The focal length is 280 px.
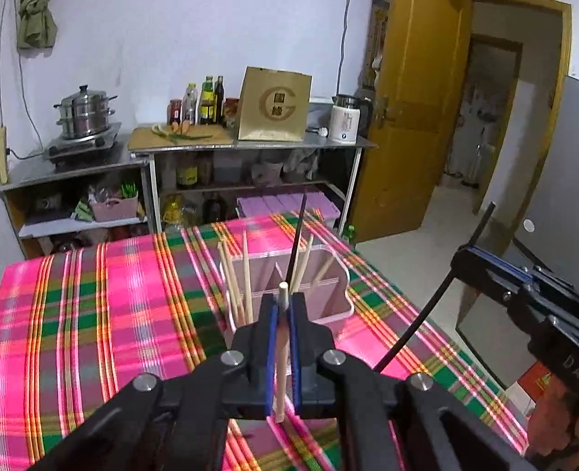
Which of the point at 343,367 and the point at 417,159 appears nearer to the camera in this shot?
the point at 343,367

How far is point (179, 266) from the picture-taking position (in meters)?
0.508

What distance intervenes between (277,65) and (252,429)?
1.632 m

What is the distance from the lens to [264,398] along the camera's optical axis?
0.069 m

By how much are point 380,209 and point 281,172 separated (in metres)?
0.701

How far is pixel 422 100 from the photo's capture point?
1470 millimetres

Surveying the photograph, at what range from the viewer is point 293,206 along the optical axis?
5.108ft

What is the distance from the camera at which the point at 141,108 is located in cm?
122.9

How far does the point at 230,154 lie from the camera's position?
1.466m

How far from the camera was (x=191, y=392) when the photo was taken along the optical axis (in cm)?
6.3

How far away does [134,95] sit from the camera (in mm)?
1175

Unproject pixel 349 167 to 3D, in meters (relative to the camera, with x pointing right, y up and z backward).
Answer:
(0.337, 0.377, -1.535)

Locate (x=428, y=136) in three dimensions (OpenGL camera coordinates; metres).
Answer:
(0.945, 0.664, -1.666)

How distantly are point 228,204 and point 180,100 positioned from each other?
67.4 cm

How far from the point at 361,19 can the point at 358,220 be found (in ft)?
4.379

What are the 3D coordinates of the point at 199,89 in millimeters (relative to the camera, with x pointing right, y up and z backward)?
(-473, 773, -1300)

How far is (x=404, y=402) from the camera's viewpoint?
0.064 m

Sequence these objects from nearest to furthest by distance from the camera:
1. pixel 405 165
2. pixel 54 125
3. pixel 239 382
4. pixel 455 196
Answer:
pixel 239 382 < pixel 54 125 < pixel 405 165 < pixel 455 196

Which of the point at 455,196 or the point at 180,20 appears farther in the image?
the point at 455,196

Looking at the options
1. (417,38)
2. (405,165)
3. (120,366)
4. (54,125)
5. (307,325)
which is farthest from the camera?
(405,165)

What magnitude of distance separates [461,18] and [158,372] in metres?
2.300

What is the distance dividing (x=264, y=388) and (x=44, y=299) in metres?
0.531
